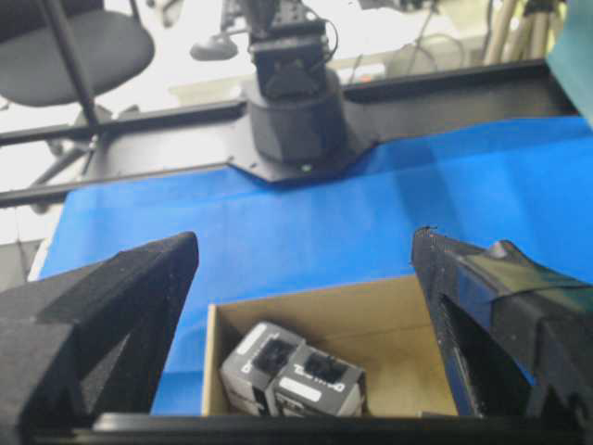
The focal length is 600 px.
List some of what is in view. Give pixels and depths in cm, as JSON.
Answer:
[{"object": "cardboard box", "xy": [389, 324], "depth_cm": 55.1}]

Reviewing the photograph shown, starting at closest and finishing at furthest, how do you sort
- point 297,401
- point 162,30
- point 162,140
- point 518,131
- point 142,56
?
point 297,401, point 518,131, point 162,140, point 142,56, point 162,30

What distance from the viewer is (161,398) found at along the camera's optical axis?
20.91 inches

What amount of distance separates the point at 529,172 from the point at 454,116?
0.164 m

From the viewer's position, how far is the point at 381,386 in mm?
516

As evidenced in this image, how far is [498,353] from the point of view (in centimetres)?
12.5

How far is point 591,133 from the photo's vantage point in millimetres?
737

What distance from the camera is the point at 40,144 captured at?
98.0 centimetres

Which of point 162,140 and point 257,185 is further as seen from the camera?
point 162,140

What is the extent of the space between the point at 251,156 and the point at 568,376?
2.334ft

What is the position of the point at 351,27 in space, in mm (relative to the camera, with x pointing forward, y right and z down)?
(1134, 111, -384)

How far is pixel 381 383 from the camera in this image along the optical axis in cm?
51.8

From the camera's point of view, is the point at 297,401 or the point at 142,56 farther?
the point at 142,56

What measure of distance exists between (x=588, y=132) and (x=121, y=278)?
0.752 meters

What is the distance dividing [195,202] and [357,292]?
0.960 ft

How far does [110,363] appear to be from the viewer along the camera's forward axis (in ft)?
0.399

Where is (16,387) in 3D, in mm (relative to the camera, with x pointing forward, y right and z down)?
(78, -36, 20)

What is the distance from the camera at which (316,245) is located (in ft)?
2.150
